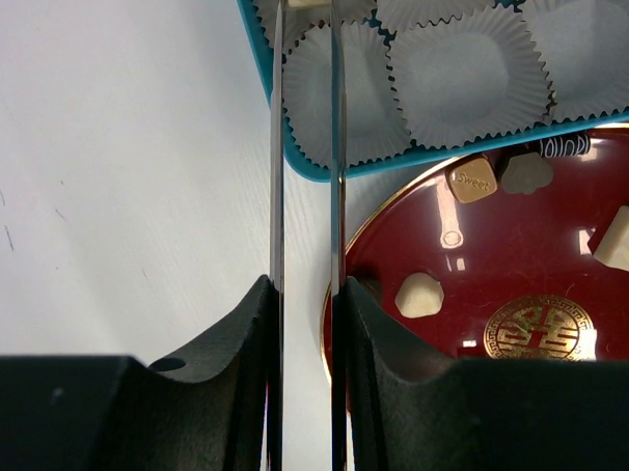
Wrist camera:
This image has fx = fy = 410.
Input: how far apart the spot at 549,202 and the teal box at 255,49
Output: 19.1 centimetres
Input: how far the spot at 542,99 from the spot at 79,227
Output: 33.7 centimetres
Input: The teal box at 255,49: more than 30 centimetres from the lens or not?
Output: Nope
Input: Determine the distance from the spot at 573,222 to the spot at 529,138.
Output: 9.2 centimetres
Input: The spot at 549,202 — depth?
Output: 24.4 centimetres
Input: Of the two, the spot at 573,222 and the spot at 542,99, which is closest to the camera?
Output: The spot at 542,99
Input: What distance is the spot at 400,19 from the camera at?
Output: 20.2 centimetres
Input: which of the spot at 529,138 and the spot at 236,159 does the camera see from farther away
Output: The spot at 236,159
